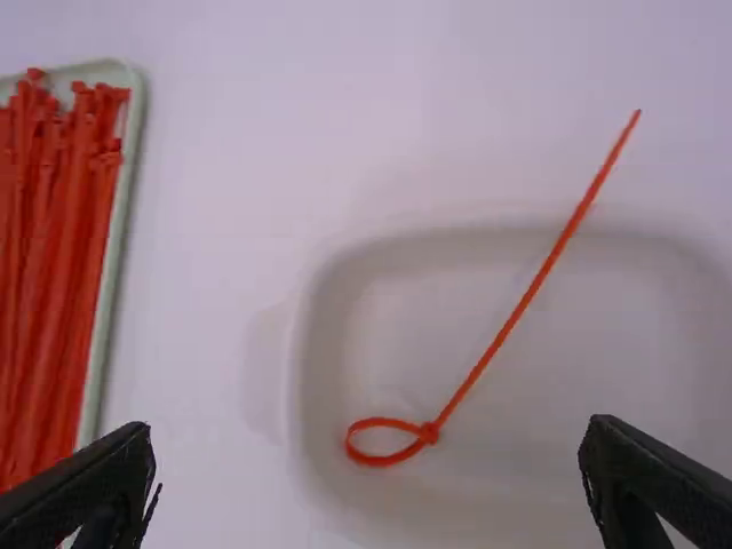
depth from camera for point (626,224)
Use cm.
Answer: ~18.7cm.
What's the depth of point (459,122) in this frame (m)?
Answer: ~0.250m.
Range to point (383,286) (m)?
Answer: ~0.239m.
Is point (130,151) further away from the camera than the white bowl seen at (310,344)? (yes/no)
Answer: Yes.
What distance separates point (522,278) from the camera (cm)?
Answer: ~22.3cm.
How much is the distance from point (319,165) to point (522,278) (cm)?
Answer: ~13.4cm.
